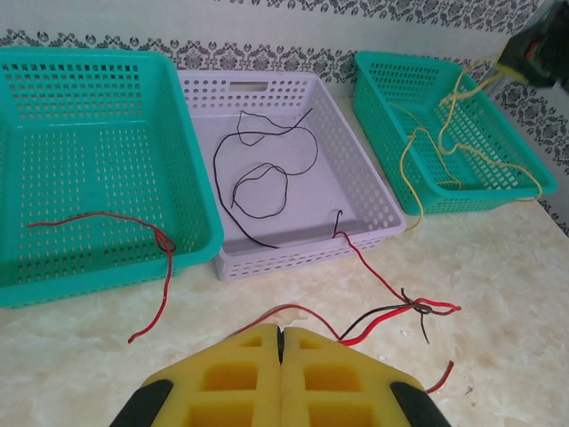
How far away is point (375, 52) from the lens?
0.671m

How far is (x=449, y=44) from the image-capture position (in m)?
0.713

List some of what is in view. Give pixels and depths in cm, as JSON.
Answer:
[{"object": "desk", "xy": [507, 276], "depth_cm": 56.6}]

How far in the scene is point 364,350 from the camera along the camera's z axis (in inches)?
17.23

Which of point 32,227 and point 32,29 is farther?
point 32,29

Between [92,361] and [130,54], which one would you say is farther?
[130,54]

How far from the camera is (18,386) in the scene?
33.4cm

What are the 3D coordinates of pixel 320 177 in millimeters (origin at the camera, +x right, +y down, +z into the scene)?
(70, -65, 588)

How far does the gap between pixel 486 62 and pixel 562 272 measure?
48.6 cm

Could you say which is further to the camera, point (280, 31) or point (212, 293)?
point (280, 31)

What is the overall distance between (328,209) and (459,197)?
0.613 feet

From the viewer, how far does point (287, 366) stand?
0.069 m

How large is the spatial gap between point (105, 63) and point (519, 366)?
28.06 inches

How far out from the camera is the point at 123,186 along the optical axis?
486 millimetres

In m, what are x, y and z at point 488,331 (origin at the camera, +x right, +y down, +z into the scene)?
(0.301, 0.165, 0.496)

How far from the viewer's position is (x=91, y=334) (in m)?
0.375

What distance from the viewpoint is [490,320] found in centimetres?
50.7

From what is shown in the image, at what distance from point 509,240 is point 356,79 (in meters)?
0.402
